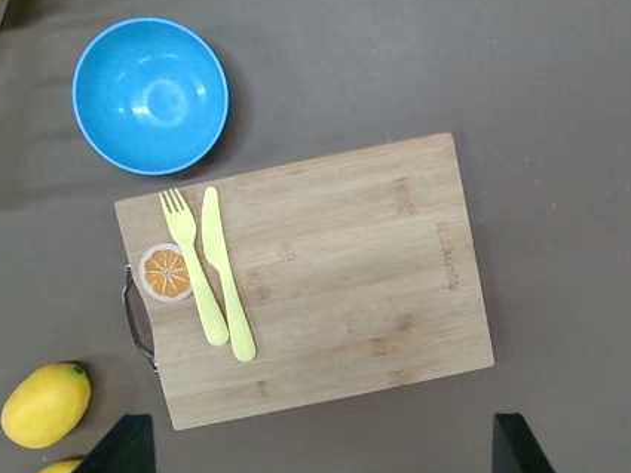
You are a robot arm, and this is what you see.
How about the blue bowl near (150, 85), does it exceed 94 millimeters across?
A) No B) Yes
B
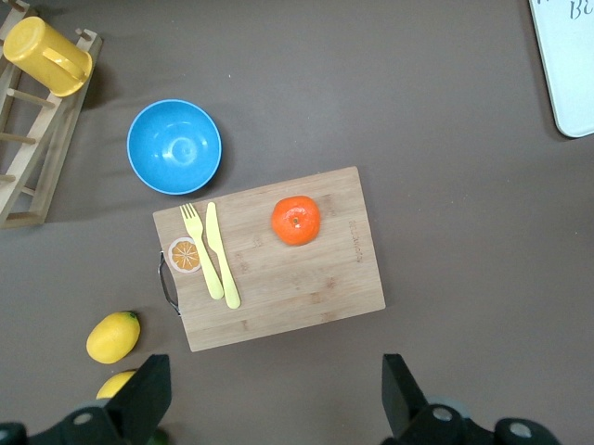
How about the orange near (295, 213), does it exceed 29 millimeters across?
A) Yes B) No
A
